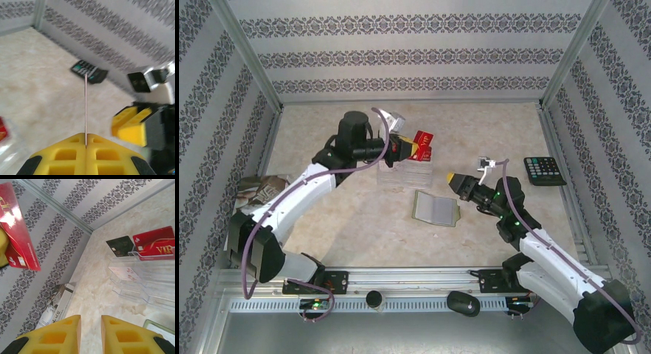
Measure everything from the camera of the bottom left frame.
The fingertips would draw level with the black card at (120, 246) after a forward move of 10 inches.
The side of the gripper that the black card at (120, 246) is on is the right.
